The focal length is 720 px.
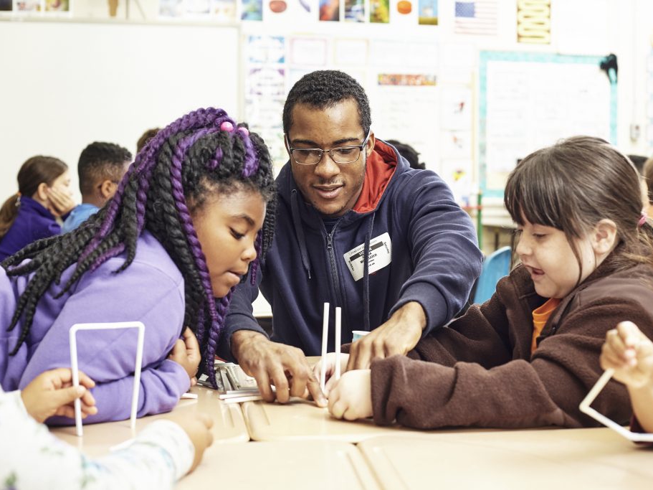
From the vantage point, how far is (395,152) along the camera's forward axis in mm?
1993

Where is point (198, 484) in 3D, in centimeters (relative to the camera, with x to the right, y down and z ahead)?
(-14, 27, 81)

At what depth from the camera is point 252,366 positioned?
1.30 m

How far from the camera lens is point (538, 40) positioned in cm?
510

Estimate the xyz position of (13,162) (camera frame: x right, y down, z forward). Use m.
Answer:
(-1.93, -0.51, 4.50)

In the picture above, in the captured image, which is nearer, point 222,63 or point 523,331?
point 523,331

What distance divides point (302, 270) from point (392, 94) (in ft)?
10.8

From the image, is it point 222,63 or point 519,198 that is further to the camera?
point 222,63

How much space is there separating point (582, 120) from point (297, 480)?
16.0 feet

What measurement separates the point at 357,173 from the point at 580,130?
3.84 metres

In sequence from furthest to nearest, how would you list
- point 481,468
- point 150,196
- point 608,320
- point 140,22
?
1. point 140,22
2. point 150,196
3. point 608,320
4. point 481,468

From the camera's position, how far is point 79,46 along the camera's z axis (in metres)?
4.56

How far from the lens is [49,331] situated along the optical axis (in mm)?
1066

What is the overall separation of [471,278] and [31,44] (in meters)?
3.84

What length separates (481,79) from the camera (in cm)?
502

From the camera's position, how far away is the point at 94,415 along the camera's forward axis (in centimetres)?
107

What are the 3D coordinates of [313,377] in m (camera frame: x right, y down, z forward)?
(-0.02, 0.23, 1.23)

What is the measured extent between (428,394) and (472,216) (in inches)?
160

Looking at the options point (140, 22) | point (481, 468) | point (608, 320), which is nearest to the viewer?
point (481, 468)

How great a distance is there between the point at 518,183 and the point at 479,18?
4073 millimetres

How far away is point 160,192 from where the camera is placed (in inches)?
49.2

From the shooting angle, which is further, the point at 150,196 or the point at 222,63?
the point at 222,63

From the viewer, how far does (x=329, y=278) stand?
187 centimetres
